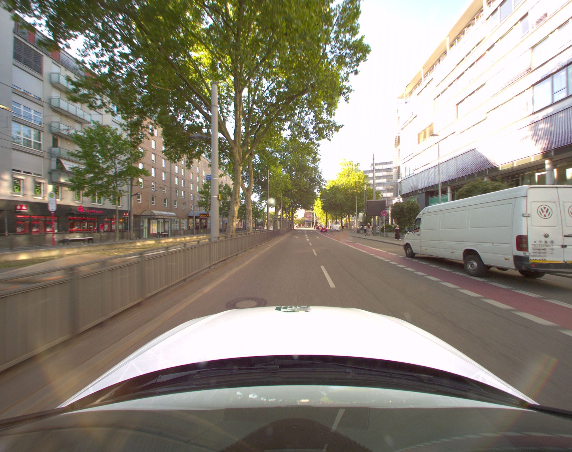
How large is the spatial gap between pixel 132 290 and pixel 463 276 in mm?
8753

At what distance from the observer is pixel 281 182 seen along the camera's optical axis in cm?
3060

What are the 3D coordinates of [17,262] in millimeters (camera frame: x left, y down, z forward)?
(13387, 1848, 10506)

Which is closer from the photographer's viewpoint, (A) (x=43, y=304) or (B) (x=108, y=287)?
(A) (x=43, y=304)

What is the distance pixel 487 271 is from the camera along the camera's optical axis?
6277 millimetres

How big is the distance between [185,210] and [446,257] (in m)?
56.9

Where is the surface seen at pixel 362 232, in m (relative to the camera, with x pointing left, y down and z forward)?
(-13.62, 1.37, 40.28)

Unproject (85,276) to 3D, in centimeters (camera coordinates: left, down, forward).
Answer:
(292, 73, 305)

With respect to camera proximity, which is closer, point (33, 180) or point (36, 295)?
point (36, 295)

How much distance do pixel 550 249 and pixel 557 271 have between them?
1.64 ft

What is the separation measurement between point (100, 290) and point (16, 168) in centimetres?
3204

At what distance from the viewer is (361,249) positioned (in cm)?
1476

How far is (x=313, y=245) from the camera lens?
700 inches

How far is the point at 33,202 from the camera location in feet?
75.5

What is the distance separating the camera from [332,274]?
697 centimetres

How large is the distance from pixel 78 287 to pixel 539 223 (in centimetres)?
880

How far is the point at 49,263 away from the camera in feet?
33.4

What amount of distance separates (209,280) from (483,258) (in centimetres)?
804

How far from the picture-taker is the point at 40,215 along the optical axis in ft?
77.5

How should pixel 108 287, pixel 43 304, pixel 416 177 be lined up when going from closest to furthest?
pixel 43 304, pixel 108 287, pixel 416 177

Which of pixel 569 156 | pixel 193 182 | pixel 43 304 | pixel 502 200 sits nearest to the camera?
pixel 43 304

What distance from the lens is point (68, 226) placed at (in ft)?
86.6

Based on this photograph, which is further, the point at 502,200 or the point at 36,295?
the point at 502,200
